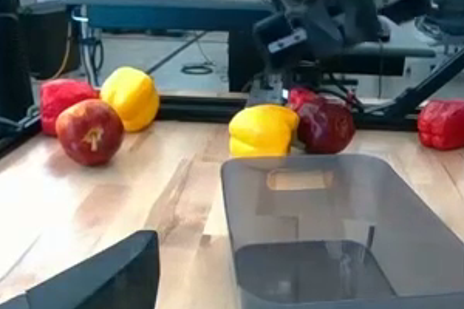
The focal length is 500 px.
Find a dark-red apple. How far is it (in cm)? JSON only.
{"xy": [324, 124], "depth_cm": 61.9}
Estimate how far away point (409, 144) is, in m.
0.702
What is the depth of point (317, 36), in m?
0.523
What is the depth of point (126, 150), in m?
0.643
